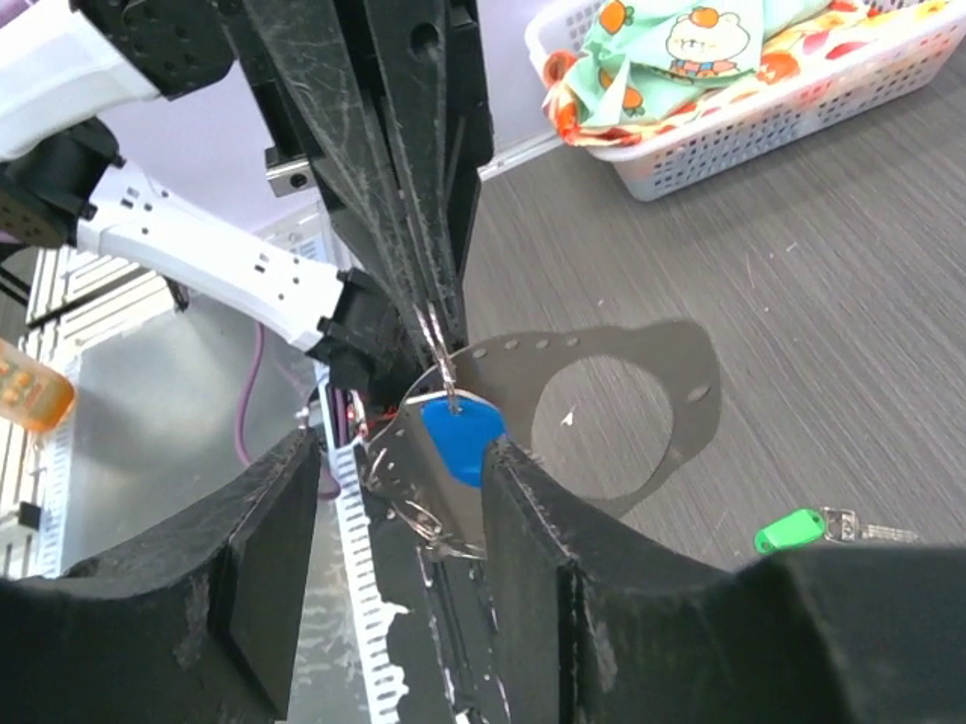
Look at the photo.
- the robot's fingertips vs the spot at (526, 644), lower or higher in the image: higher
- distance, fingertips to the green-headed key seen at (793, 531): 42 centimetres
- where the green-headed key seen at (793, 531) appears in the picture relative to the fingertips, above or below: below
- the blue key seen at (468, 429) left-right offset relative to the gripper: right: 2 centimetres
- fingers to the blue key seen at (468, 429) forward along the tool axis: 2 centimetres
